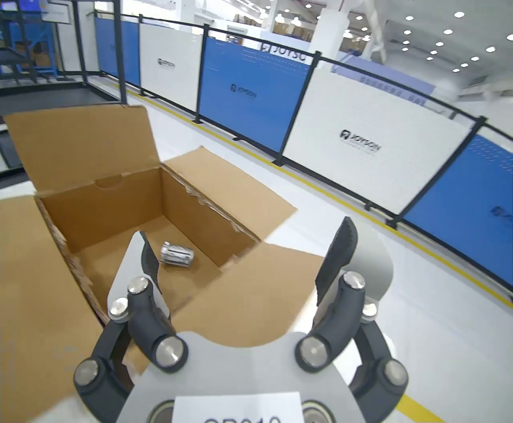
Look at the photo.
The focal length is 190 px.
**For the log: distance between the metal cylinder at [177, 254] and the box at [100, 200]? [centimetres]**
~18.6 centimetres

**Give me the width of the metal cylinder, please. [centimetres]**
~4.1 centimetres

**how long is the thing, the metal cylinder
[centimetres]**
~6.8 centimetres

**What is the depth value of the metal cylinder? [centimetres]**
~39.9 centimetres

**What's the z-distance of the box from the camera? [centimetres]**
~37.9 centimetres

